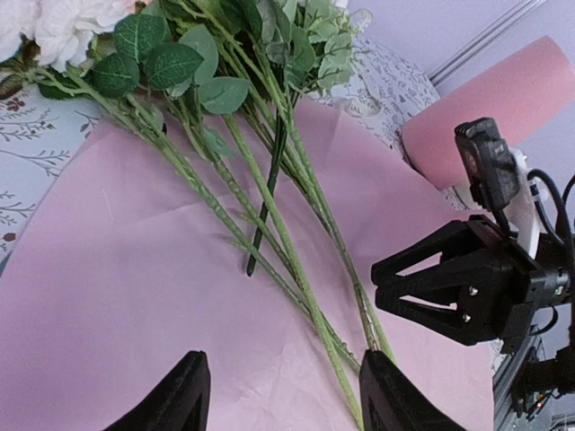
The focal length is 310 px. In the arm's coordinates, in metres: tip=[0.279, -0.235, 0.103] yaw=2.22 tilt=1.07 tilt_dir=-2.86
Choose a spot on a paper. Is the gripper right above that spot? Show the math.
Paper: at (122, 280)
Going straight down, the gripper lands at: (199, 363)
Error right in the image ≈ -0.052 m
Error up in the image ≈ 0.043 m
Image right, in the arm's axes = (cos(yaw), sin(yaw)) = (cos(2.22), sin(2.22)) = (-0.605, 0.797)
Image up, in the arm's axes = (-sin(yaw), cos(yaw)) = (-0.797, -0.605)
Move = error right × image right + error up × image up = -0.052 × (-0.605, 0.797) + 0.043 × (-0.797, -0.605) = (-0.003, -0.067) m
Goal = tip + move = (0.279, -0.235) + (-0.003, -0.067) = (0.276, -0.302) m
Length of the move = √((-0.003)² + (-0.067)²) = 0.067 m
Lined up (within 0.02 m)? 0.067 ≥ 0.02, so no
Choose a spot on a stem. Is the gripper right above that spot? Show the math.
Stem: at (234, 129)
Going straight down, the gripper lands at: (199, 363)
Error right in the image ≈ -0.001 m
Error up in the image ≈ 0.160 m
Image right, in the arm's axes = (cos(yaw), sin(yaw)) = (cos(2.22), sin(2.22)) = (-0.605, 0.797)
Image up, in the arm's axes = (-sin(yaw), cos(yaw)) = (-0.797, -0.605)
Move = error right × image right + error up × image up = -0.001 × (-0.605, 0.797) + 0.160 × (-0.797, -0.605) = (-0.127, -0.098) m
Goal = tip + move = (0.279, -0.235) + (-0.127, -0.098) = (0.152, -0.333) m
Length of the move = √((-0.127)² + (-0.098)²) = 0.160 m
Lined up (within 0.02 m)? 0.160 ≥ 0.02, so no
